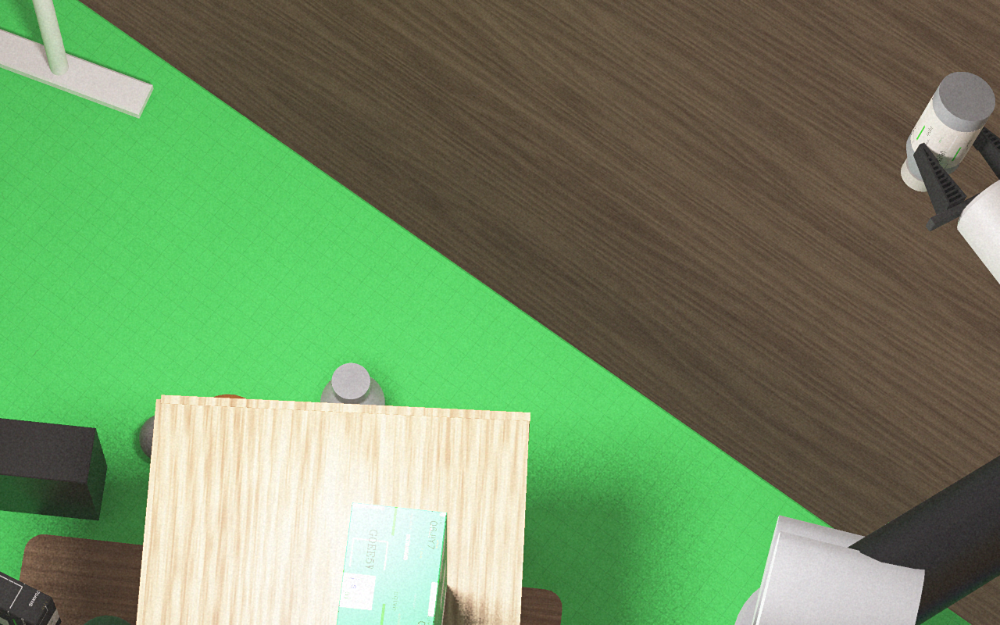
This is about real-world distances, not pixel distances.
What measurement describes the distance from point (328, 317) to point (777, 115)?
3.369ft

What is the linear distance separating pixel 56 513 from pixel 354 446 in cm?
37.0

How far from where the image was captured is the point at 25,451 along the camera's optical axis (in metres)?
2.591

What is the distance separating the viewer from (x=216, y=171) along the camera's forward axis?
2.786 metres

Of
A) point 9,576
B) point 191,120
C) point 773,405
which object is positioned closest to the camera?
point 9,576

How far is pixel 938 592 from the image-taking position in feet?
7.491

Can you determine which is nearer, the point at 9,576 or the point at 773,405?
the point at 9,576

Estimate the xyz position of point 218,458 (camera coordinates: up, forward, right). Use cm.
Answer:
(-10.7, 239.8, -20.5)

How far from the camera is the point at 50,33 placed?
272.7cm

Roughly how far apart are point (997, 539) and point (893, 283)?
1282mm

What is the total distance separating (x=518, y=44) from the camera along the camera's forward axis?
3.661 m

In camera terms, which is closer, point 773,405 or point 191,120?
point 191,120

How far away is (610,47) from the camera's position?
3662 mm

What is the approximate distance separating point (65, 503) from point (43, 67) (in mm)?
402

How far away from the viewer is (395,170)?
11.823 ft

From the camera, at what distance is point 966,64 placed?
366.1 centimetres

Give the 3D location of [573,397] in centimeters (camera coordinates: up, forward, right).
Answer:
(-7.0, 271.6, 6.0)

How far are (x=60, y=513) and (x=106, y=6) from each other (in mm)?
1130

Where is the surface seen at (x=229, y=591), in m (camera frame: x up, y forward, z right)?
(-0.200, 2.362, -0.194)

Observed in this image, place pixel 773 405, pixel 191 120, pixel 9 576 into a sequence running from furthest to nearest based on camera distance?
1. pixel 773 405
2. pixel 191 120
3. pixel 9 576

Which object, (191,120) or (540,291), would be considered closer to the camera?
(191,120)

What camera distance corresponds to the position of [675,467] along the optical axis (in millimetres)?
2695

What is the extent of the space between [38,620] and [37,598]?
1.8 centimetres
